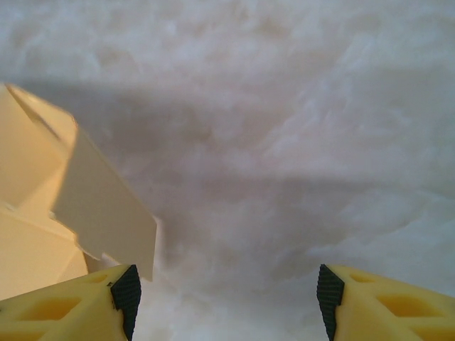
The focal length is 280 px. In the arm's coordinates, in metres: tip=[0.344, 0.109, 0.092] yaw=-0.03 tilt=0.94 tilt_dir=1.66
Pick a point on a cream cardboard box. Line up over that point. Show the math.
Cream cardboard box: at (67, 207)
Where the gripper would land: (251, 296)
Gap right in the picture ~ -0.057 m
Gap up in the picture ~ 0.023 m
Picture right, in the arm's axes = (cos(yaw), sin(yaw)) = (cos(-0.03), sin(-0.03)) = (1.000, -0.030)
Picture up, in the arm's axes = (-sin(yaw), cos(yaw)) = (0.030, 1.000)
Move = gap right * picture right + gap up * picture up = -0.057 * (1.000, -0.030) + 0.023 * (0.030, 1.000) = (-0.056, 0.025) m
Goal = tip + move = (0.344, 0.109) + (-0.056, 0.025) = (0.288, 0.134) m
Distance to move = sqrt((-0.056)**2 + 0.025**2) = 0.061 m
Already lined up (within 0.02 m)? 0.061 >= 0.02, so no
